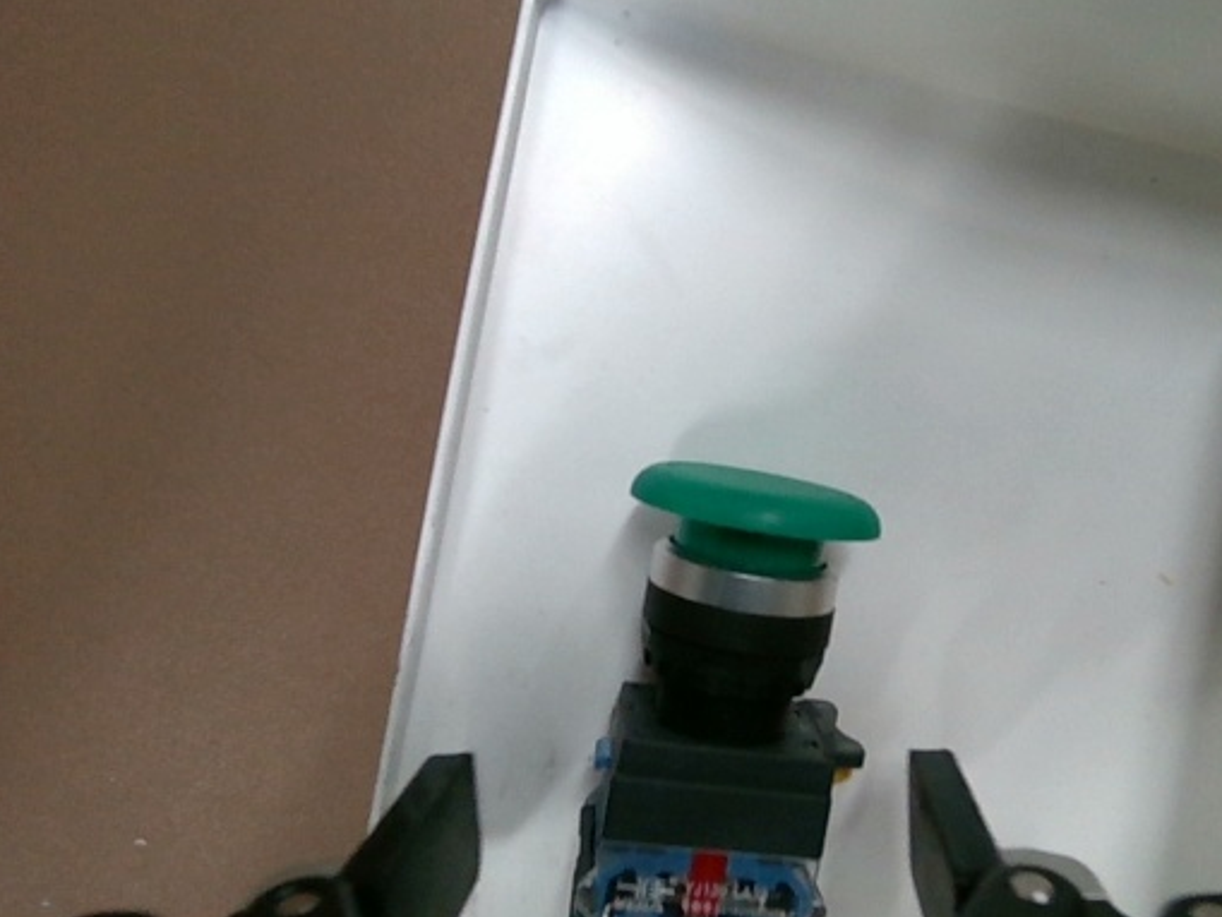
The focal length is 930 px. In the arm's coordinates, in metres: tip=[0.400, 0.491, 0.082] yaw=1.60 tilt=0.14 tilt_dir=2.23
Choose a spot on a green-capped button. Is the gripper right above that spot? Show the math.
Green-capped button: pixel (721, 680)
Spot straight below the gripper: (690, 783)
Offset right in the image ≈ 0.004 m
Offset up in the image ≈ 0.027 m
Image right, in the arm's axes = (cos(yaw), sin(yaw)) = (cos(1.60), sin(1.60)) = (-0.029, 1.000)
Image up, in the arm's axes = (-sin(yaw), cos(yaw)) = (-1.000, -0.029)
Move = offset right × image right + offset up × image up = 0.004 × (-0.029, 1.000) + 0.027 × (-1.000, -0.029) = (-0.027, 0.003) m
Target = tip + move = (0.400, 0.491) + (-0.027, 0.003) = (0.373, 0.494) m
Length of the move = √((-0.027)² + 0.003²) = 0.027 m
Lined up (within 0.02 m)? 0.027 ≥ 0.02, so no
